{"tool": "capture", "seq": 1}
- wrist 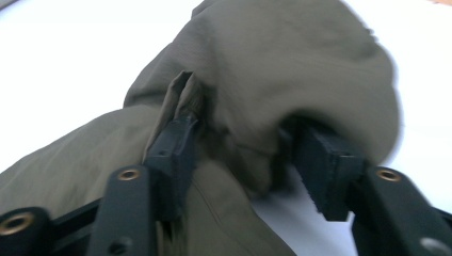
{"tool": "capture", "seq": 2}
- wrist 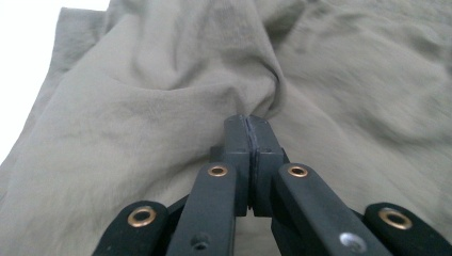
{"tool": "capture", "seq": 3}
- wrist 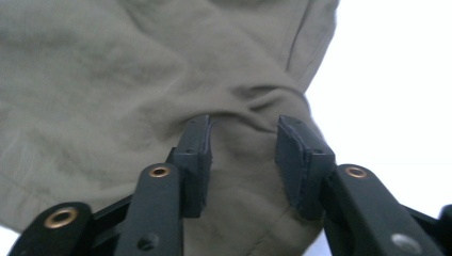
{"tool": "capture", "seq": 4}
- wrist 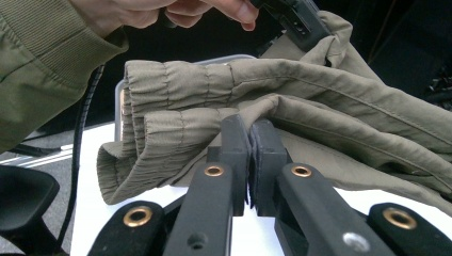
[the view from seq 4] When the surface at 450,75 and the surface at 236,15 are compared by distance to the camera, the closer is the surface at 236,15.
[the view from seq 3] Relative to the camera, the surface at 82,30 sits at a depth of 6.0 in.
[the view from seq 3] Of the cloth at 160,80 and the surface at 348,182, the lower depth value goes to the surface at 348,182.
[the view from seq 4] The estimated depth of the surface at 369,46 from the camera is 48.0 in.
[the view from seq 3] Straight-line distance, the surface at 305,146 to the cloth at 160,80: 4.1 in.
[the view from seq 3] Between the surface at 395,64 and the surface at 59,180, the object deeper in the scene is the surface at 395,64.
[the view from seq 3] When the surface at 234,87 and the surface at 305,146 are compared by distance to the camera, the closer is the surface at 305,146.
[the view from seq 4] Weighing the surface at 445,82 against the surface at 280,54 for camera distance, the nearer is the surface at 280,54.
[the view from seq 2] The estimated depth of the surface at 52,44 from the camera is 7.9 in.
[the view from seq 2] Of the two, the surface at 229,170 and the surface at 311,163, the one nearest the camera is the surface at 229,170.
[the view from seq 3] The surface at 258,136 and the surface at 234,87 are 1.3 in apart.
